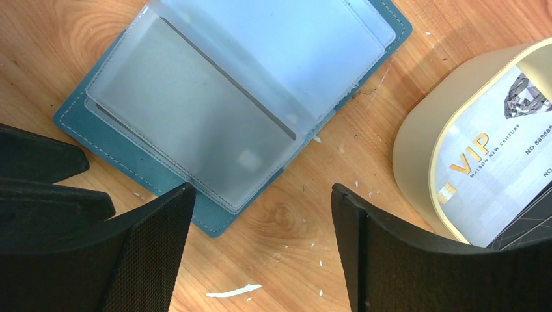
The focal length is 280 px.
Query: Right or left: which way to slide the gripper toward the blue card holder at (198, 106)?
Result: left
Query: Looking at this photo, what's the depth of the blue card holder at (198, 106) in metres?
Result: around 0.137 m
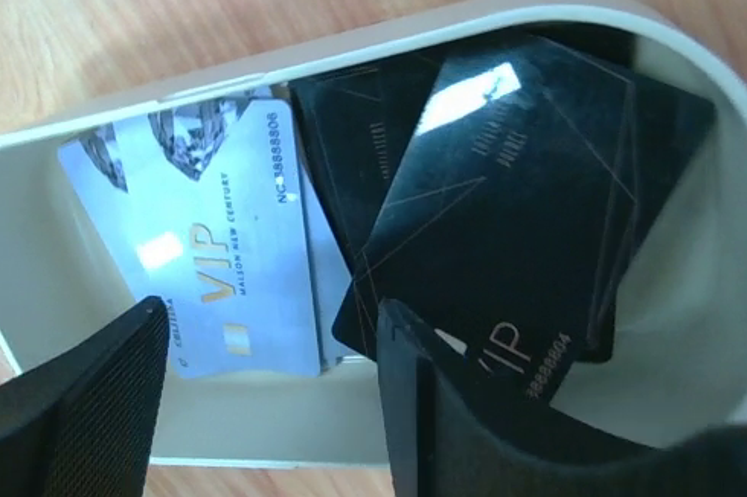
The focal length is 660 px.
Query: Right or left: which way to slide the gripper toward the whitish credit card at (185, 174)?
Result: left
Query: Looking at this photo, what's the depth of the black VIP card at (522, 205) in metres?
Result: around 0.143 m
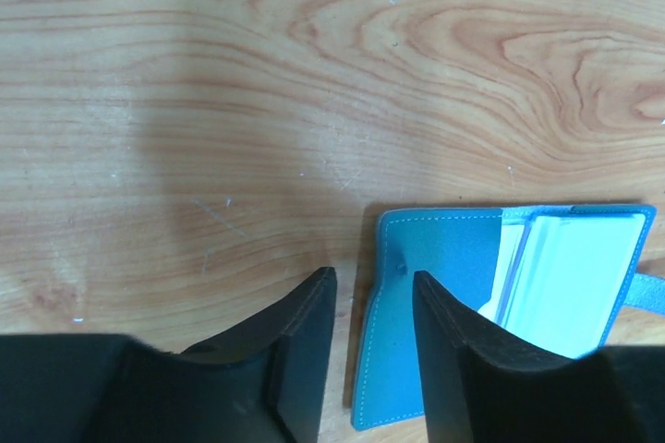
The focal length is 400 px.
Query: Right or left: which way to slide the gripper toward the card holder at (465, 244)?
Result: right
Query: Looking at this photo, what's the depth of the card holder at (465, 244) in metres?
Result: around 0.163 m
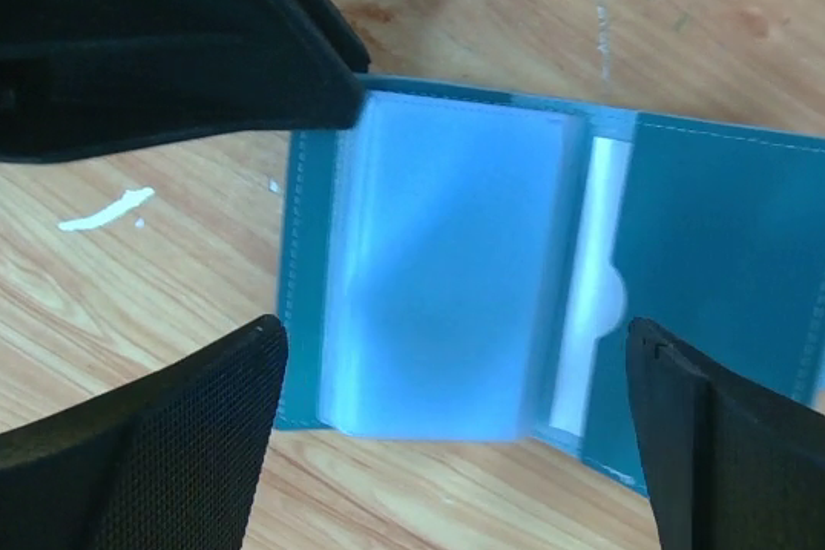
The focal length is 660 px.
Query: Right or left: which way to slide the gripper toward the teal-blue card holder at (508, 221)?
Result: right
Query: Looking at this photo, what's the depth of the teal-blue card holder at (508, 221) in metres?
Result: around 0.177 m
